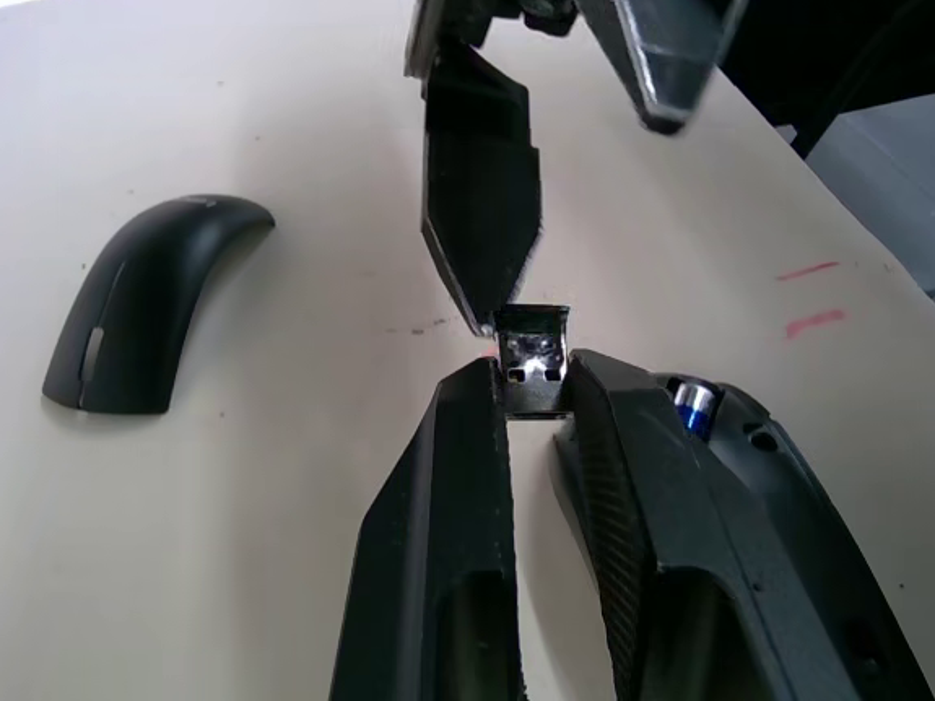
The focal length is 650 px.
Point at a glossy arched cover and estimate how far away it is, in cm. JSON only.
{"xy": [148, 300], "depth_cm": 22.8}
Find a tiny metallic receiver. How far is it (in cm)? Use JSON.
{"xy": [530, 357], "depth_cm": 10.5}
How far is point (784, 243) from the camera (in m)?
0.226
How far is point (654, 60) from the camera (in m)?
0.066
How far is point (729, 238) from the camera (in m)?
0.231
